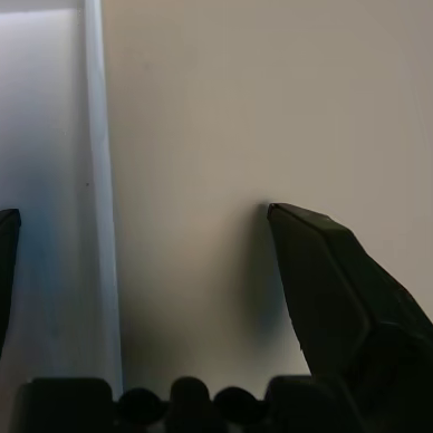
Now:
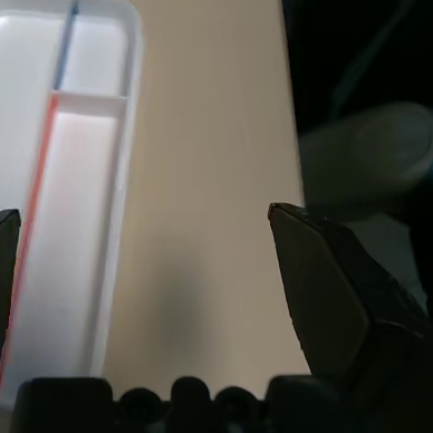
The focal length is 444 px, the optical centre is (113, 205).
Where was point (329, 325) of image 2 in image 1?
on the gripper
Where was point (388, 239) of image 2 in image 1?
out of view
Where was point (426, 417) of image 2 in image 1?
on the gripper
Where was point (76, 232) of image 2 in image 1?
hidden
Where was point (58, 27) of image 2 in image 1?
out of view
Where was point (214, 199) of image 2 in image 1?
out of view
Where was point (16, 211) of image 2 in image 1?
on the gripper
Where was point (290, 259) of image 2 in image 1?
on the gripper
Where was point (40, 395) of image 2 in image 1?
on the gripper
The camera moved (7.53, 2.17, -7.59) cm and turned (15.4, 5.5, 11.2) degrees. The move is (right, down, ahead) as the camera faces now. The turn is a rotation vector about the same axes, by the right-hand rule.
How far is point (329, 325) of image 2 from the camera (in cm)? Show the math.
Match in image 1: it moves with the camera, so can't triangulate
Depth ≈ 9.0 cm
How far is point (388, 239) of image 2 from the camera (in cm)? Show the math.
Match in image 1: out of view, so can't triangulate
Depth ≈ 39.2 cm
